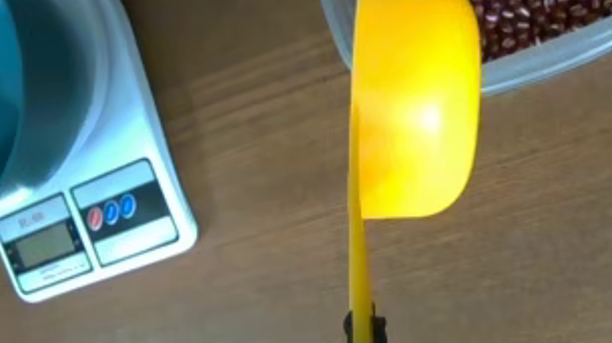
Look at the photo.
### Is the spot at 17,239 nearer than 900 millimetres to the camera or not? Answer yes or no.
yes

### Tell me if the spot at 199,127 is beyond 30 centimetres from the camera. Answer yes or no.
yes

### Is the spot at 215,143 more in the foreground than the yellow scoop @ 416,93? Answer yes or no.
no

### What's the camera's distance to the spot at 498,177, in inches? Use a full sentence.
The range from the camera to the spot at 498,177 is 13.4 inches.

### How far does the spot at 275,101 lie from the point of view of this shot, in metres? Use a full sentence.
In camera coordinates, the spot at 275,101 has a depth of 0.397 metres.

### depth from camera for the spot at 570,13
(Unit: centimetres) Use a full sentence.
The camera is separated from the spot at 570,13 by 27.5 centimetres.

